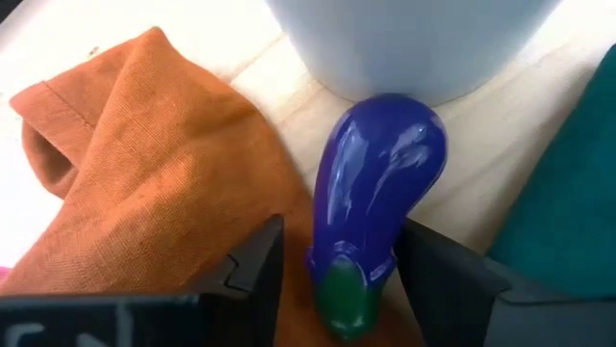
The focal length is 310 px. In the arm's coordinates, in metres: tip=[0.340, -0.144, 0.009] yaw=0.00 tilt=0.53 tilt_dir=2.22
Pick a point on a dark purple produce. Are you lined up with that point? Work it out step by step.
Dark purple produce: pixel (379, 193)
Going straight down, the gripper lands at: (336, 229)
Error right in the image ≈ 0.017 m
Error up in the image ≈ 0.013 m
Image right, in the arm's axes = (cos(yaw), sin(yaw)) = (cos(0.00), sin(0.00)) = (1.000, 0.000)
Image up, in the arm's axes = (-sin(yaw), cos(yaw)) = (0.000, 1.000)
Move = error right × image right + error up × image up = 0.017 × (1.000, 0.000) + 0.013 × (0.000, 1.000) = (0.017, 0.013) m
New position = tip + move = (0.340, -0.144) + (0.017, 0.013) = (0.357, -0.131) m
Distance to move = √(0.017² + 0.013²) = 0.021 m
Lined up (within 0.02 m)? 0.021 ≥ 0.02, so no
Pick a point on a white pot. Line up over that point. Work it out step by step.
White pot: pixel (404, 39)
Going straight down, the gripper lands at: (336, 229)
Error right in the image ≈ 0.025 m
Error up in the image ≈ 0.046 m
Image right, in the arm's axes = (cos(yaw), sin(yaw)) = (cos(0.00), sin(0.00)) = (1.000, 0.000)
Image up, in the arm's axes = (-sin(yaw), cos(yaw)) = (0.000, 1.000)
Move = error right × image right + error up × image up = 0.025 × (1.000, 0.000) + 0.046 × (0.000, 1.000) = (0.025, 0.046) m
New position = tip + move = (0.340, -0.144) + (0.025, 0.046) = (0.365, -0.098) m
Distance to move = √(0.025² + 0.046²) = 0.052 m
Lined up already (within 0.02 m)? 0.052 ≥ 0.02, so no
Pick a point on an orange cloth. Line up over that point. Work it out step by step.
Orange cloth: pixel (144, 173)
Going straight down, the gripper lands at: (336, 229)
Error right in the image ≈ -0.050 m
Error up in the image ≈ 0.018 m
Image right, in the arm's axes = (cos(yaw), sin(yaw)) = (cos(0.00), sin(0.00)) = (1.000, 0.000)
Image up, in the arm's axes = (-sin(yaw), cos(yaw)) = (0.000, 1.000)
Move = error right × image right + error up × image up = -0.050 × (1.000, 0.000) + 0.018 × (0.000, 1.000) = (-0.050, 0.018) m
New position = tip + move = (0.340, -0.144) + (-0.050, 0.018) = (0.290, -0.126) m
Distance to move = √((-0.050)² + 0.018²) = 0.053 m
Lined up already (within 0.02 m)? 0.053 ≥ 0.02, so no
